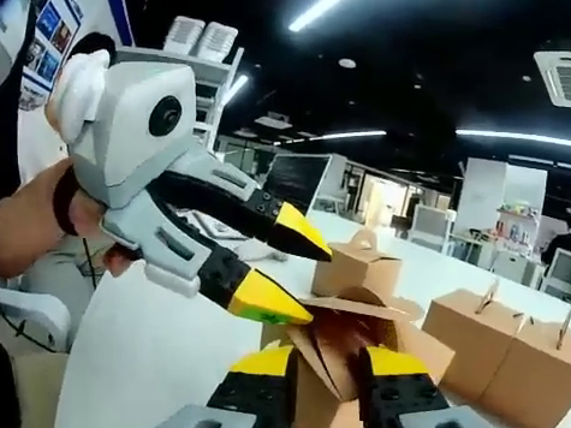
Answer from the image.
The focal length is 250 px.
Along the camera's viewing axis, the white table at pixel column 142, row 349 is 0.6 feet out.
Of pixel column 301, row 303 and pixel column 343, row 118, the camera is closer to pixel column 301, row 303.
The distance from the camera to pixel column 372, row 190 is 16.4 feet.
